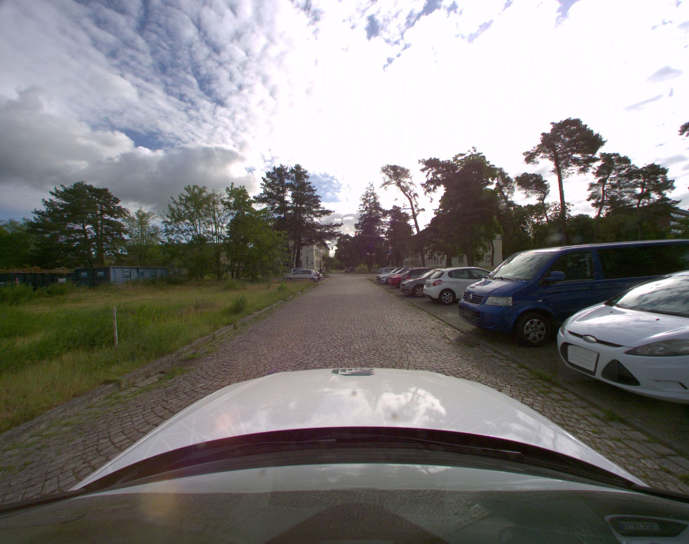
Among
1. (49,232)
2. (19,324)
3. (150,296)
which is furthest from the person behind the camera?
(49,232)

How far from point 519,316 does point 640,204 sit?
58.7 meters

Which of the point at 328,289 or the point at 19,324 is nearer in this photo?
the point at 19,324

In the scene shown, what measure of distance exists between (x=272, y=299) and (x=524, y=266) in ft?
32.1

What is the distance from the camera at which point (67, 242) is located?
4718 cm

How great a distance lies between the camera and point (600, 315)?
3.49 meters

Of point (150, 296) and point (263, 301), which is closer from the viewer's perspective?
point (263, 301)

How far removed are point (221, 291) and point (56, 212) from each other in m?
50.6

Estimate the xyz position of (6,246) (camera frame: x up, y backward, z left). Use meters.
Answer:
(4.44, -48.66, 64.65)

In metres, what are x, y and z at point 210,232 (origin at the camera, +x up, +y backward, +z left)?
(3.79, -25.89, 13.90)

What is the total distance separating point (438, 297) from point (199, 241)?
880 inches

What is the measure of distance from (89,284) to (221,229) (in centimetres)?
1189

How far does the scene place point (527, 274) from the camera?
5349 mm

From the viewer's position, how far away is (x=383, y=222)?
73752 mm

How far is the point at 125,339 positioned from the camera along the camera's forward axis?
5155 mm

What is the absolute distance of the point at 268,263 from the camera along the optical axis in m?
24.8

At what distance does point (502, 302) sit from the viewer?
16.7 feet

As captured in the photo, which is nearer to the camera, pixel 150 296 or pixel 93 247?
pixel 150 296

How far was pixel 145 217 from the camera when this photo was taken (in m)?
53.7

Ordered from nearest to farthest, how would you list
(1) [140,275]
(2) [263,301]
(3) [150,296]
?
(2) [263,301] → (3) [150,296] → (1) [140,275]

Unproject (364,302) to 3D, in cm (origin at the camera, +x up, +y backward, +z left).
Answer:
(-137, -1098, -65)

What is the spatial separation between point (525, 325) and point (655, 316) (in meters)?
1.96

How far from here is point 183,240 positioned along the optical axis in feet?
90.6
